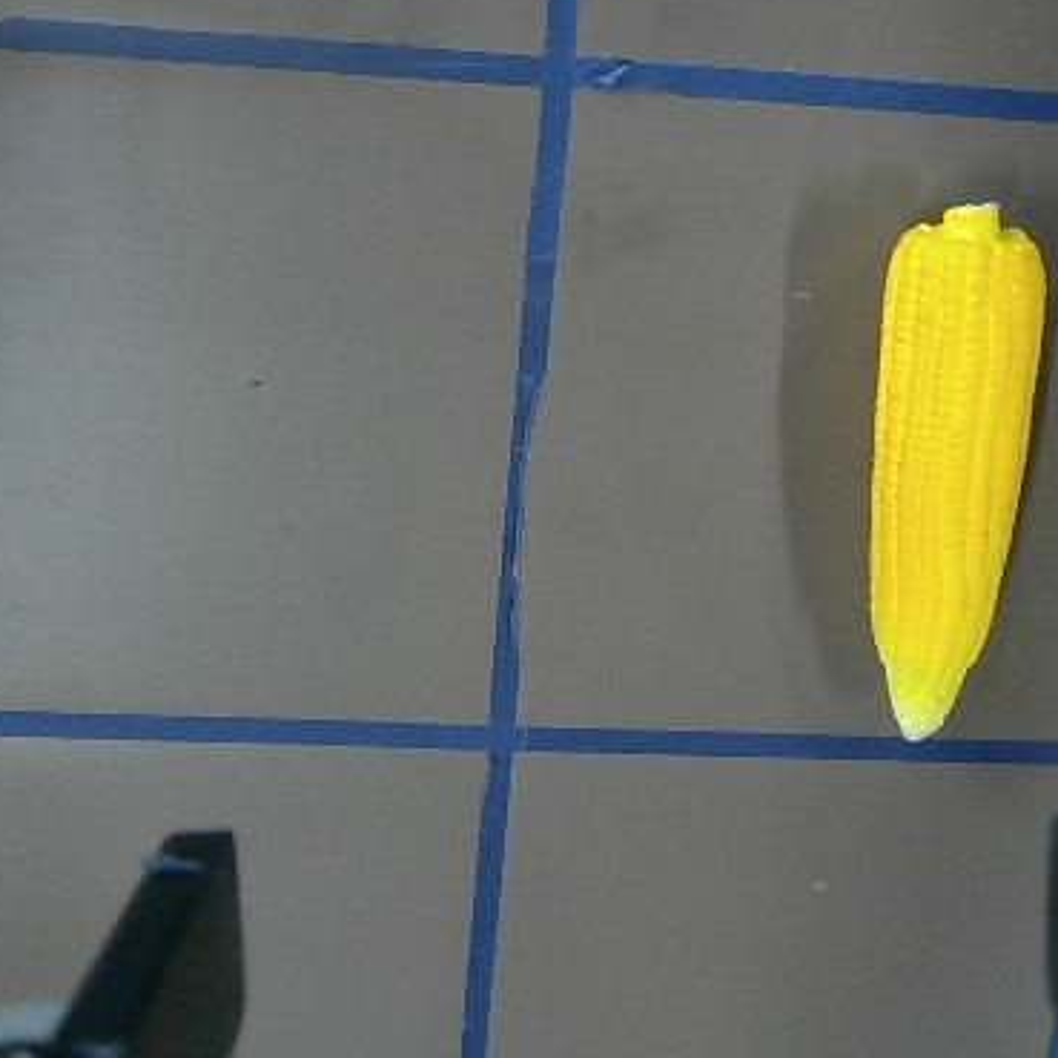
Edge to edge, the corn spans 4.5 centimetres.
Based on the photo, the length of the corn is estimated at 18.5 centimetres.
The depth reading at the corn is 41.7 centimetres.
